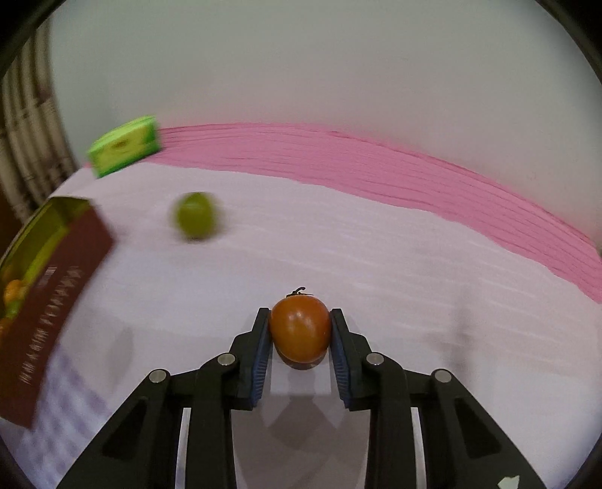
What distance separates the green round fruit seen at (196, 220) from the camera? A rough figure will do. Reply in plain English. Somewhere near 154mm.
How far off is the white tablecloth seen at (414, 282) from whoever took this picture? A rough figure will do. Reply in plain English. Close to 144mm.
Quick one: depth of the orange-red tomato seen at (300, 325)? A rough figure will do. Reply in plain English. It's roughly 98mm from the lens.
From this vantage point, how far off is the pink cloth strip seen at (376, 169)? A rough figure will do. Reply in plain English. About 242mm.
What distance is the spot at (259, 263) from the camera at? A rough figure will do. Reply in plain English. Around 155mm.
How far away does the spot at (449, 178) sit from the point where this was shot? A rough figure will do. Reply in plain English. I'd say 241mm.
